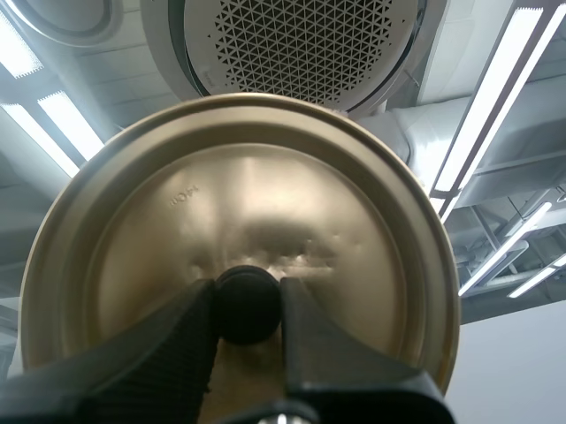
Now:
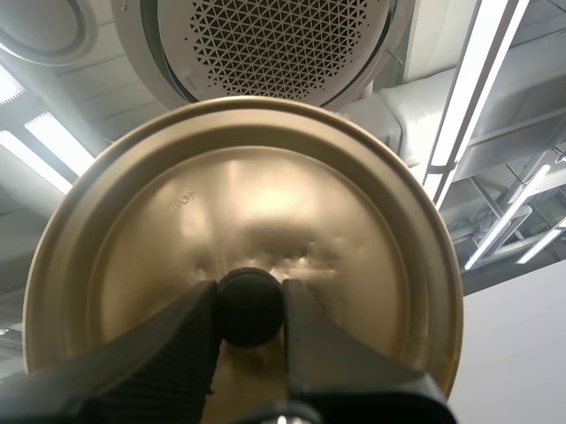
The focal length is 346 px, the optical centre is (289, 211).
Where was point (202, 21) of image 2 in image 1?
[228, 21]
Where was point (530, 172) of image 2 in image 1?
[531, 208]
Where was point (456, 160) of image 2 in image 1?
[460, 187]
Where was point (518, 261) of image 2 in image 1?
[510, 295]
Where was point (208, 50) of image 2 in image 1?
[229, 50]
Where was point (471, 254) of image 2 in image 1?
[464, 282]
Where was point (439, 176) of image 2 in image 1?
[442, 201]
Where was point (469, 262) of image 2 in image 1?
[461, 290]
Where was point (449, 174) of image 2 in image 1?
[452, 200]
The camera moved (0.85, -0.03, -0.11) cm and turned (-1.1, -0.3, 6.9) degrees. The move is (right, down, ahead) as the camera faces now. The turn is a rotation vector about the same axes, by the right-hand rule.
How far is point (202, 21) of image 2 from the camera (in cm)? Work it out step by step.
In image 1: (228, 21)
Lens distortion: small
Corrected for the turn = (228, 21) rotated by (1.1, 0.3, -6.9) degrees = (206, 21)
Disparity in x = 206 - 202 = 4 px, too small to triangulate
Estimated depth ~ 87.9 cm
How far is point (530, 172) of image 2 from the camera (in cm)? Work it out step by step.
In image 1: (531, 208)
Lens distortion: small
Corrected for the turn = (531, 208) rotated by (1.1, 0.3, -6.9) degrees = (531, 172)
Disparity in x = 531 - 530 = 1 px, too small to triangulate
Estimated depth ~ 224.2 cm
